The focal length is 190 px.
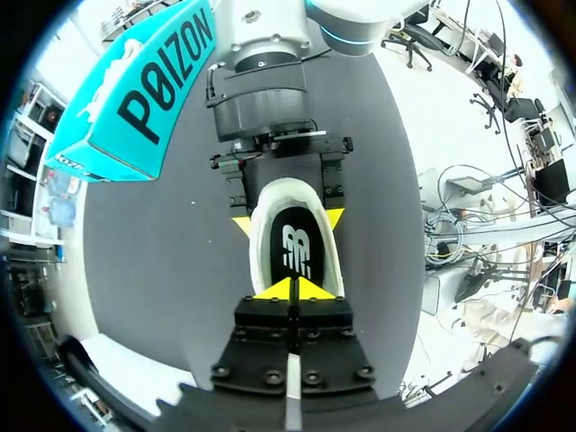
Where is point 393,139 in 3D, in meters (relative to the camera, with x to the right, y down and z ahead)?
(0.173, -0.122, 0.273)

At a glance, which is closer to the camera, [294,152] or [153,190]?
[294,152]

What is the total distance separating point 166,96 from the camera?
0.714 feet

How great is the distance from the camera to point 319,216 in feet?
0.530

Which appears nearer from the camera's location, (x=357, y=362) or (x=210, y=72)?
(x=357, y=362)

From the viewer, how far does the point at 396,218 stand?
0.828ft

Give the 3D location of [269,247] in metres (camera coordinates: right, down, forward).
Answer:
(-0.024, 0.037, 0.196)

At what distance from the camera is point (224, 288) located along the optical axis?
232 mm

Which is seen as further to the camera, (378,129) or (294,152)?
(378,129)

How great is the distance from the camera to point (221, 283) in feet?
0.764

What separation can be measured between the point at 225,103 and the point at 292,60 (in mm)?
88

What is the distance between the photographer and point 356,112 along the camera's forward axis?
278 mm

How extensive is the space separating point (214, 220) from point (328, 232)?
6.31 inches

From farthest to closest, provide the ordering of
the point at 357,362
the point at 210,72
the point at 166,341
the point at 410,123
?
1. the point at 410,123
2. the point at 166,341
3. the point at 210,72
4. the point at 357,362

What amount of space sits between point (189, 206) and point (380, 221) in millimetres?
275

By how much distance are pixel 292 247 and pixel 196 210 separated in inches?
5.84

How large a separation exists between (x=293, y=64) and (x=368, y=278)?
0.875ft

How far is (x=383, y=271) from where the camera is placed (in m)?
0.241

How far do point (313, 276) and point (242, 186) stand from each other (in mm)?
123

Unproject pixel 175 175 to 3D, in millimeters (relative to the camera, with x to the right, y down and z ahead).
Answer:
(-183, -56, 253)

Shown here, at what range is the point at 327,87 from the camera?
28.5 cm

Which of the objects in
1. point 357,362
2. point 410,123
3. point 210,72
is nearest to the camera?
point 357,362

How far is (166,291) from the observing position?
22.6 centimetres
